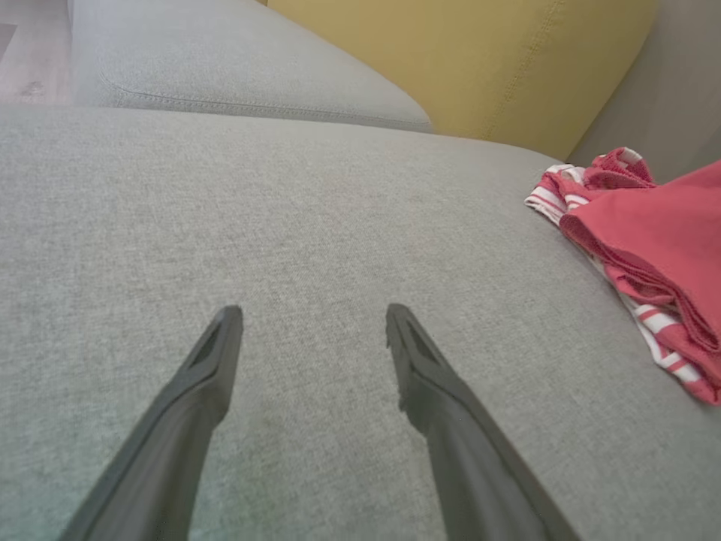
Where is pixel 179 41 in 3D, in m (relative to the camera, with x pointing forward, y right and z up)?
(0.488, -0.252, 0.321)

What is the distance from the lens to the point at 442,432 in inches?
2.89

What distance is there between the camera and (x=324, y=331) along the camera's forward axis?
0.137 m

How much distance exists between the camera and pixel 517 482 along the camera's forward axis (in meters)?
0.060

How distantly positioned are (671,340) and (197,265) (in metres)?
0.243

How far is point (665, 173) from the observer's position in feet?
2.416

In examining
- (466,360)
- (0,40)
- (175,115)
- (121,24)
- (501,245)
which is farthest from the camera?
(0,40)

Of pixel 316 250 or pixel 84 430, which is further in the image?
pixel 316 250

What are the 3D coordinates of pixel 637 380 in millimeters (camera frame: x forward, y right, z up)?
(190, 134, -54)

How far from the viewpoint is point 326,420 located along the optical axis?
0.113 meters

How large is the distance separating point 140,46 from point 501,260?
52.7cm

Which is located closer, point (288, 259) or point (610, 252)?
point (288, 259)

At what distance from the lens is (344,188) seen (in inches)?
9.00

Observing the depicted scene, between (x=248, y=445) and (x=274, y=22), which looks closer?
(x=248, y=445)

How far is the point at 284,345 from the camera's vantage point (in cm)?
12.7

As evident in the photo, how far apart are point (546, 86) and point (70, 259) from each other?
2.403 feet

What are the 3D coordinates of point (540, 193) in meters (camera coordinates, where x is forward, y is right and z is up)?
(0.322, 0.146, 0.063)

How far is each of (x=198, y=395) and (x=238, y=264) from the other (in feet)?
0.283

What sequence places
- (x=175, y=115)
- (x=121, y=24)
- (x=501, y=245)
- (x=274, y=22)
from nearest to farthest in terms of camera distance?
(x=501, y=245)
(x=175, y=115)
(x=121, y=24)
(x=274, y=22)

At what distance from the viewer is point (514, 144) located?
70.1cm

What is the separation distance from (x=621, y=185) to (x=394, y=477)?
1.252ft

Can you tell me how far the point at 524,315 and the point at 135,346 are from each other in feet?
0.570

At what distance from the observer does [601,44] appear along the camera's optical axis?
0.653m
